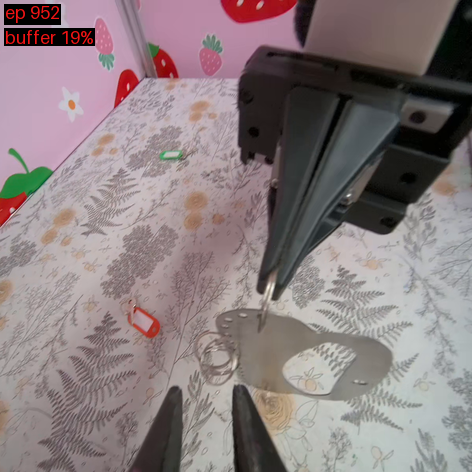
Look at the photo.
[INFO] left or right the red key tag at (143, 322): left
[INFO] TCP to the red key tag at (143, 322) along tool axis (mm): 195
